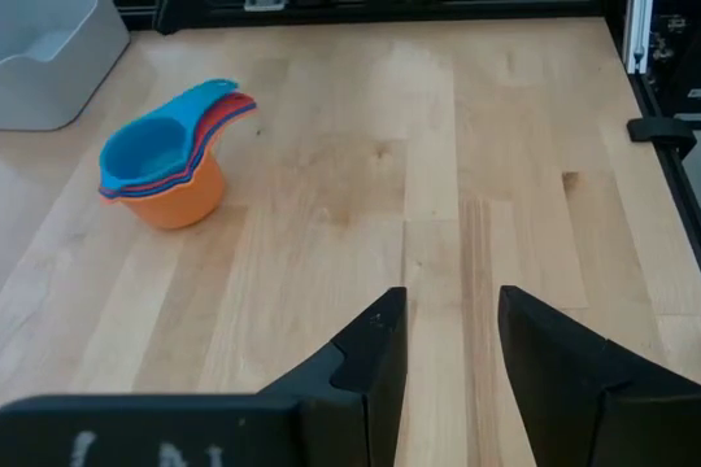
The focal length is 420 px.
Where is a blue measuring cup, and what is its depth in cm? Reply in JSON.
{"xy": [147, 151], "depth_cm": 35.1}
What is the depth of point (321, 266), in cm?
33.8
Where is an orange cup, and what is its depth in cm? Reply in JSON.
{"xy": [170, 209], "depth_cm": 33.9}
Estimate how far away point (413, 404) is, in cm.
27.9
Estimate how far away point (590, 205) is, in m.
0.358
